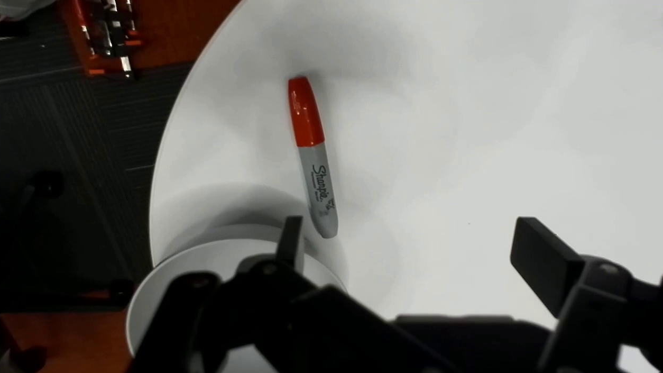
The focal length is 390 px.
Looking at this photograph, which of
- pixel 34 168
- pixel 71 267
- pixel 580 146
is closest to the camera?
pixel 580 146

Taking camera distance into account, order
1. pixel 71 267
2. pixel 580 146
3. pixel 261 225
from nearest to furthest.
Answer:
1. pixel 261 225
2. pixel 580 146
3. pixel 71 267

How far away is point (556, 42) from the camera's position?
0.994ft

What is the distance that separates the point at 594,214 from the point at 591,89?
0.123 metres

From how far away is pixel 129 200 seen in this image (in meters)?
1.108

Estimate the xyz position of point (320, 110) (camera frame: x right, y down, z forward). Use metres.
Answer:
(-0.009, -0.060, 0.307)

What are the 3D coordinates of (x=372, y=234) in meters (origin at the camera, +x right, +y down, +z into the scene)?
(0.038, 0.045, 0.359)

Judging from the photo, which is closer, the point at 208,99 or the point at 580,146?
the point at 208,99

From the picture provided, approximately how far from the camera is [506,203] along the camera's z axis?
1.170 feet

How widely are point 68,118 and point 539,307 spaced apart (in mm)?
1127

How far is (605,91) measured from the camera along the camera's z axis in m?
0.323

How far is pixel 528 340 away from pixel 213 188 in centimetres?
27.9

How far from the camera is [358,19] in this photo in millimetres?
283

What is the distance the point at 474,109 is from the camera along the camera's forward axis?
12.51 inches

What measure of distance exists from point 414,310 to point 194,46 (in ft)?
2.788

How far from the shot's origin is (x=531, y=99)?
0.319m

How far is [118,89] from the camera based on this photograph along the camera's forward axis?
0.993 m

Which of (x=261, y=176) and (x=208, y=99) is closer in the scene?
(x=208, y=99)

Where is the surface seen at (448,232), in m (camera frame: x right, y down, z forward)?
(0.110, 0.043, 0.365)

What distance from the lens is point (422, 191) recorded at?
345 millimetres

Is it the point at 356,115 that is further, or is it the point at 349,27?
the point at 356,115

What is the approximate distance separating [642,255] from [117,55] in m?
1.079

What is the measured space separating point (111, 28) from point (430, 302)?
953mm
